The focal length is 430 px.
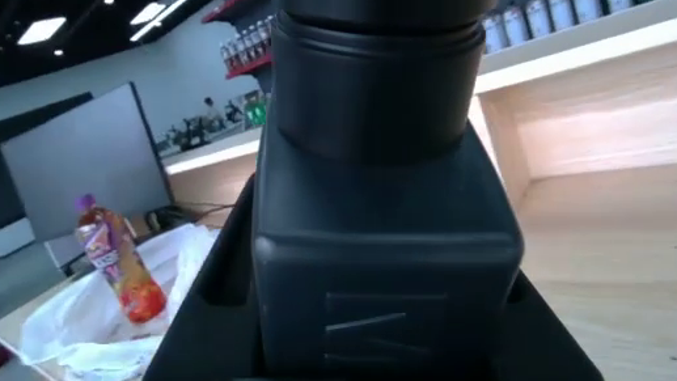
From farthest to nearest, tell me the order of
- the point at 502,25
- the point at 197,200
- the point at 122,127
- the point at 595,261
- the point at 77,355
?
the point at 502,25 > the point at 197,200 > the point at 122,127 > the point at 77,355 > the point at 595,261

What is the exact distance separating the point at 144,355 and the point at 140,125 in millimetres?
541

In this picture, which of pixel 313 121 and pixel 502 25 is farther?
pixel 502 25

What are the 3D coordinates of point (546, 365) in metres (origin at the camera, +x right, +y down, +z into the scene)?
(0.033, 0.028, 0.070)

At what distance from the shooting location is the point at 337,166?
6.5cm

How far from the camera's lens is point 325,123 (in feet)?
0.207

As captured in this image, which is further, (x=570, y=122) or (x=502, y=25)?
(x=502, y=25)

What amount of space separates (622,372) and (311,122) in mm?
320

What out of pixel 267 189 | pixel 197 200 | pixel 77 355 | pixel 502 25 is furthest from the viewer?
pixel 502 25

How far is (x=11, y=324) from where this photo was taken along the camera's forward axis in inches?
35.43

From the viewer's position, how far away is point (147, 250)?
0.691 metres

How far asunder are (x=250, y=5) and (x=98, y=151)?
1.710 m

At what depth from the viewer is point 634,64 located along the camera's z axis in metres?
0.445

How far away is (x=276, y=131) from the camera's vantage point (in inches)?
2.82

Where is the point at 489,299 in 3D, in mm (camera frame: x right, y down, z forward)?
(21, 15, 60)

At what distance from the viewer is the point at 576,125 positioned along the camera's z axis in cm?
50.3

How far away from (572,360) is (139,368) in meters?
0.547

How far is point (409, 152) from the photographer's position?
6.5 cm

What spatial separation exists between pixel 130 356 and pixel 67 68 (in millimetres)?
5211

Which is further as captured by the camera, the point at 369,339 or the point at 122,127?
the point at 122,127

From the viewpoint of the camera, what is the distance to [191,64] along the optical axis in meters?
4.666

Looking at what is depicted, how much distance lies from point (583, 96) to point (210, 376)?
1.724 ft

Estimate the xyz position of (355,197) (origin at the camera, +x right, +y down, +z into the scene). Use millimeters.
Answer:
(2, 1, 60)
